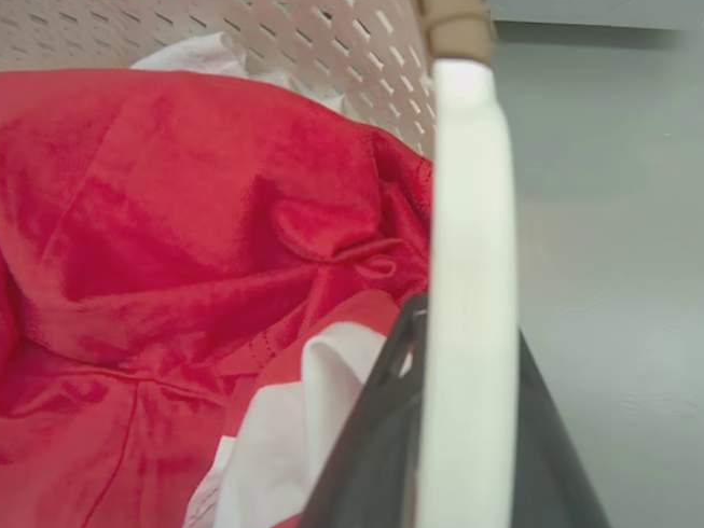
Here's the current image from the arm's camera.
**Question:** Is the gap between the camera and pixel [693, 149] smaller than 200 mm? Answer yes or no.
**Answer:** No

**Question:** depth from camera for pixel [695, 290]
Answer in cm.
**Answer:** 25.8 cm

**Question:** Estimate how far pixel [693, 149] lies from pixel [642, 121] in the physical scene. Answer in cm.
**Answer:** 3.4 cm

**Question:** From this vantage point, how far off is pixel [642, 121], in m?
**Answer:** 0.275 m

